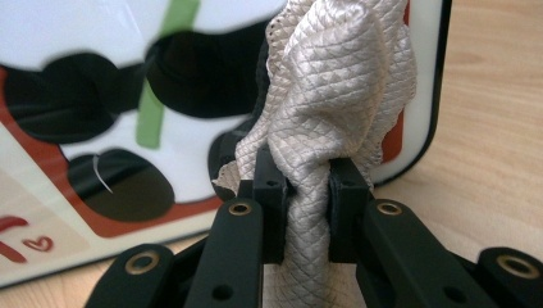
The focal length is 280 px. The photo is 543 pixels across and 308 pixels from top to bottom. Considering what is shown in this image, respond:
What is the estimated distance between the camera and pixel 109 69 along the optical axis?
87 millimetres

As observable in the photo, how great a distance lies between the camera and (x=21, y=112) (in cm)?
9.0

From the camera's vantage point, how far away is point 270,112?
0.287 ft

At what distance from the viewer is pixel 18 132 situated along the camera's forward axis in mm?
94

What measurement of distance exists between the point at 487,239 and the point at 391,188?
0.137ft

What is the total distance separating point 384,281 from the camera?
2.58 inches

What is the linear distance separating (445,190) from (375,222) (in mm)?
83

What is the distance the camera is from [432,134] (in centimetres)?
12.2

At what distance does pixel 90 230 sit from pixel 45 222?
1.7 cm

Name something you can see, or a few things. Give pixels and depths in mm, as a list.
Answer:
- cloth (333, 96): 75 mm

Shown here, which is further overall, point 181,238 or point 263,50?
point 181,238

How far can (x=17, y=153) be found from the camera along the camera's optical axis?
3.89 inches

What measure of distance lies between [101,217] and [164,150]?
4.8 centimetres

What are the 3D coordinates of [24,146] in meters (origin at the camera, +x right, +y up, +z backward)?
(-0.087, 0.002, -0.098)

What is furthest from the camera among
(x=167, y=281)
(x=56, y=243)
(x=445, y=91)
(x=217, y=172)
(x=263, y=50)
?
(x=445, y=91)

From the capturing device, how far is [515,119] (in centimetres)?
13.9

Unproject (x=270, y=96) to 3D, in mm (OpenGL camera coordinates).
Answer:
(0, 17, -86)

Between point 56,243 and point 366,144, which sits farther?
point 56,243
